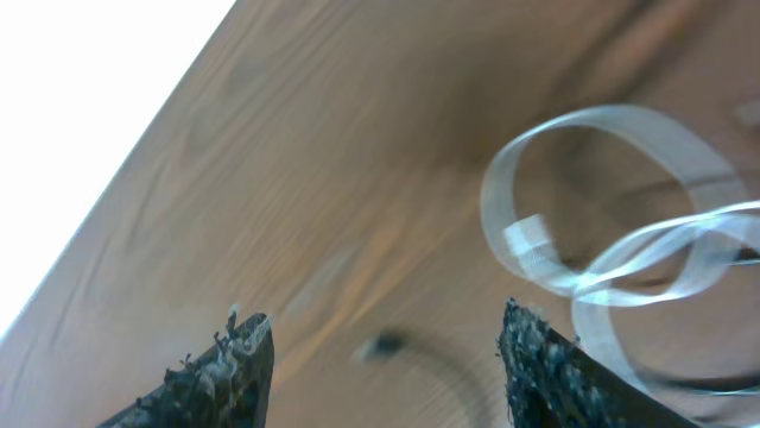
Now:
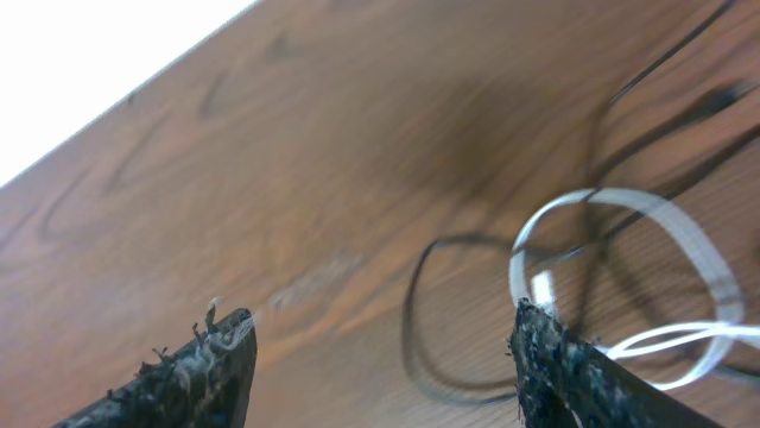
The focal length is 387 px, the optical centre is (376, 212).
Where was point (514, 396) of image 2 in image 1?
hidden
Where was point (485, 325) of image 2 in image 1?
[484, 280]
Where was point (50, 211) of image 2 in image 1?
[92, 275]
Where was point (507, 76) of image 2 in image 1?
[452, 31]
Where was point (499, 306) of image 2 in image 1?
[491, 262]
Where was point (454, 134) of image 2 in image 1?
[415, 103]
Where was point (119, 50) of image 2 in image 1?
[107, 116]
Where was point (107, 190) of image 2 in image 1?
[132, 245]
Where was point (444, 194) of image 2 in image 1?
[419, 163]
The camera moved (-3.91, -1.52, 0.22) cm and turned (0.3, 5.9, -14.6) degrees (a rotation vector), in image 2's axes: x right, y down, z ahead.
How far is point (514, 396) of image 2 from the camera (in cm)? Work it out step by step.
Same point in image 1: hidden, so can't triangulate
Depth by eye: about 22.9 cm
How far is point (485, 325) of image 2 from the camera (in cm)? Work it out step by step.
Same point in image 1: (484, 280)
Lens distortion: small
Corrected for the turn = (484, 280) rotated by (-0.3, -5.9, 14.6) degrees = (422, 300)
Parallax in x = 422 - 485 = -63 px
Pixels from centre = 422 - 376 = 46 px
Depth = (focal length * move right - pixels from centre * move ahead) / parallax = (387 * (-3.91) - 46 * 0.22) / (-63) = (-1513.17 - 10.12) / (-63) = -1523.29 / (-63) = 24.2 cm
